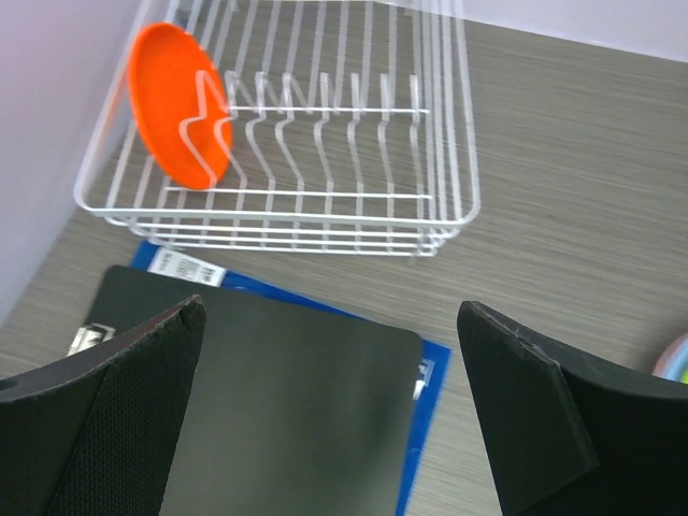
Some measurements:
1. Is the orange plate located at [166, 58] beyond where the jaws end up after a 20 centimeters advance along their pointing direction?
yes
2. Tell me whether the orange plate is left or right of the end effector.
left
